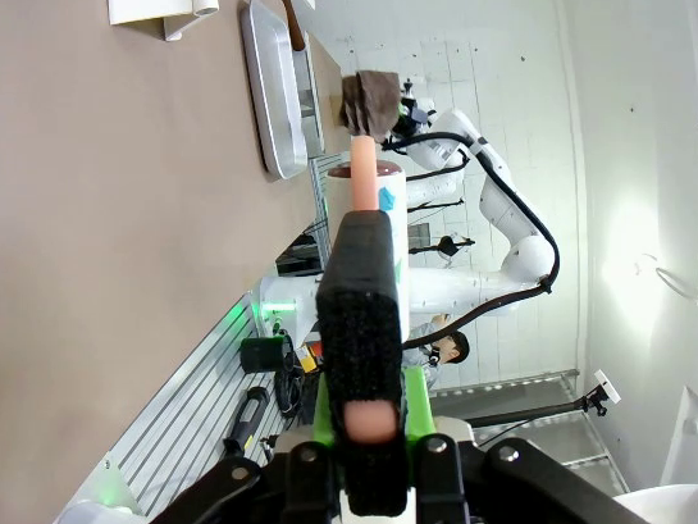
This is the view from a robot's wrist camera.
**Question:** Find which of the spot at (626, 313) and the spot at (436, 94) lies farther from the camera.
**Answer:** It's the spot at (436, 94).

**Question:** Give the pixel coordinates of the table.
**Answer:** (85, 270)

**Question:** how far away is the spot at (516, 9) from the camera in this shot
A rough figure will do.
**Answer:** Estimated at 11 ft.

